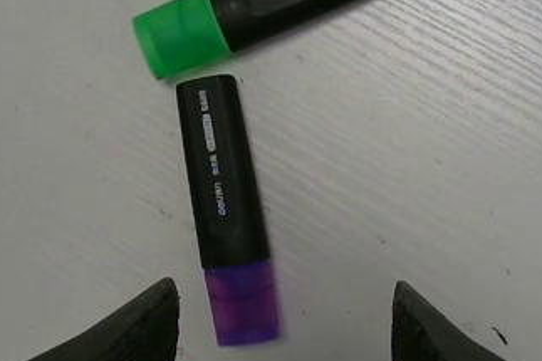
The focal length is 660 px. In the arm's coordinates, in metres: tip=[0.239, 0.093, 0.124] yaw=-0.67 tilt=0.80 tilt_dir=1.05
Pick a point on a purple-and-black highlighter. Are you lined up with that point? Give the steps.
Purple-and-black highlighter: at (230, 220)
Going straight down, the gripper lands at: (338, 235)
Gap right in the image ≈ -0.040 m
Gap up in the image ≈ 0.007 m
Image right, in the arm's axes = (cos(yaw), sin(yaw)) = (cos(-0.67), sin(-0.67)) = (0.784, -0.621)
Image up, in the arm's axes = (-sin(yaw), cos(yaw)) = (0.621, 0.784)
Move = gap right × image right + gap up × image up = -0.040 × (0.784, -0.621) + 0.007 × (0.621, 0.784) = (-0.027, 0.030) m
Target = tip + move = (0.239, 0.093) + (-0.027, 0.030) = (0.212, 0.123) m
Length of the move = √((-0.027)² + 0.030²) = 0.040 m
Lined up (within 0.02 m)? 0.040 ≥ 0.02, so no
